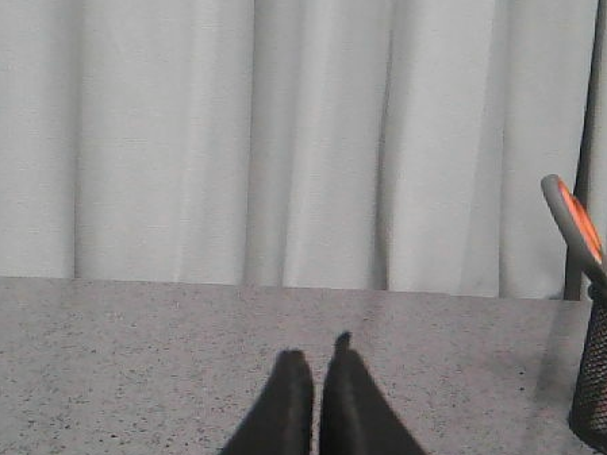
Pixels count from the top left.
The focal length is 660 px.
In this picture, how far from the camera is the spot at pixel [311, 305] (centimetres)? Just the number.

62.9

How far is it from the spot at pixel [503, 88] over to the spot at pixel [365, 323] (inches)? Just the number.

10.9

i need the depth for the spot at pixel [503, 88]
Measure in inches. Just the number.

26.2

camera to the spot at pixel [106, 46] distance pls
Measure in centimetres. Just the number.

61.7

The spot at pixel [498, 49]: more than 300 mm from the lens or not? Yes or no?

Yes.

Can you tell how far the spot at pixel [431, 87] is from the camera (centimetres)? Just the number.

65.8

